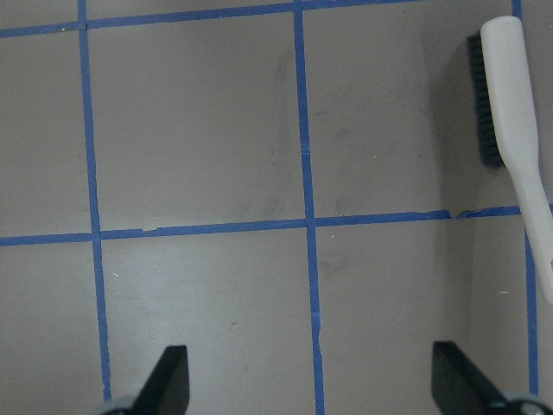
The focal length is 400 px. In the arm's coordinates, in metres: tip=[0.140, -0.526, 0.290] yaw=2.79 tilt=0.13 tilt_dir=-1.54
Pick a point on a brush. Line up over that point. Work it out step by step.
Brush: pixel (507, 127)
Spot straight below the gripper: (303, 267)
Offset right in the picture ≈ 0.198 m
Offset up in the picture ≈ 0.139 m
Picture right, in the arm's axes = (cos(yaw), sin(yaw)) = (cos(2.79), sin(2.79)) = (-0.939, 0.344)
Picture up, in the arm's axes = (-sin(yaw), cos(yaw)) = (-0.344, -0.939)
Move = offset right * picture right + offset up * picture up = 0.198 * (-0.939, 0.344) + 0.139 * (-0.344, -0.939) = (-0.234, -0.062) m
New position = tip + move = (0.140, -0.526) + (-0.234, -0.062) = (-0.094, -0.588) m
Length of the move = sqrt((-0.234)^2 + (-0.062)^2) = 0.242 m
Lined up already (within 0.02 m)? 0.242 >= 0.02, so no
